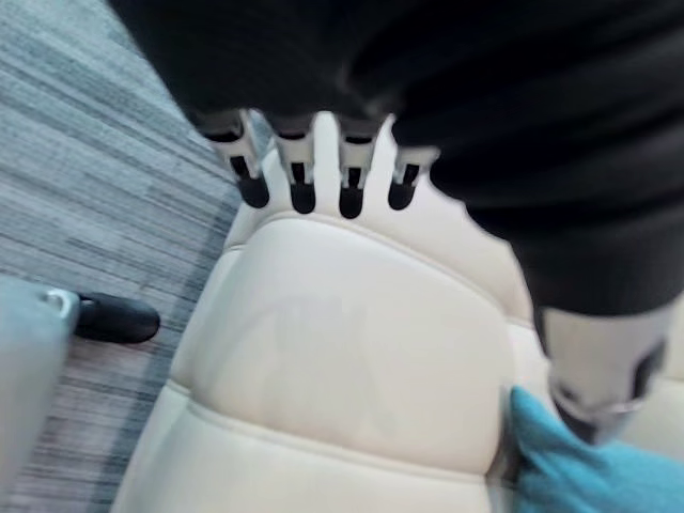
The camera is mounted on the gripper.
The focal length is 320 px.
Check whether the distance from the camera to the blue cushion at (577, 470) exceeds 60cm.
no
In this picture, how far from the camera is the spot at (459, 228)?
35.9cm, roughly.
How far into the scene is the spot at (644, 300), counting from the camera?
The depth is 8.6cm.
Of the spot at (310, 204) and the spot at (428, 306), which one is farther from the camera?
The spot at (428, 306) is further.
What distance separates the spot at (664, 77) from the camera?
Looks like 5.3cm.
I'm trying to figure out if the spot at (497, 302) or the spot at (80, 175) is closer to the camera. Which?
The spot at (497, 302) is closer to the camera.
